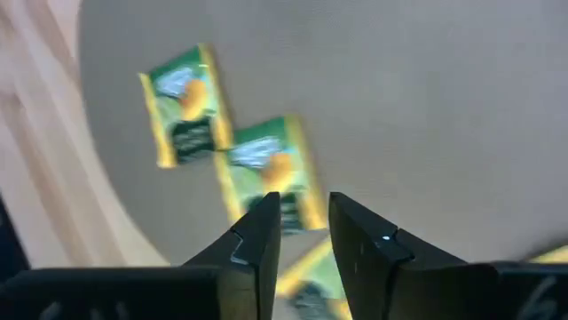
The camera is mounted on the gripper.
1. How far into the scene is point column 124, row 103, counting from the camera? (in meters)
0.238 m
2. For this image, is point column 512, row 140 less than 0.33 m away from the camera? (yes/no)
Yes
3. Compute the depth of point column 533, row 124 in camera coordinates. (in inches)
5.5 in
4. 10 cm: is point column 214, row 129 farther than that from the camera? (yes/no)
Yes
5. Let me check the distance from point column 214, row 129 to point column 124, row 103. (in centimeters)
9.2 cm
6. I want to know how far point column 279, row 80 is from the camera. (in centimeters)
18.5 cm
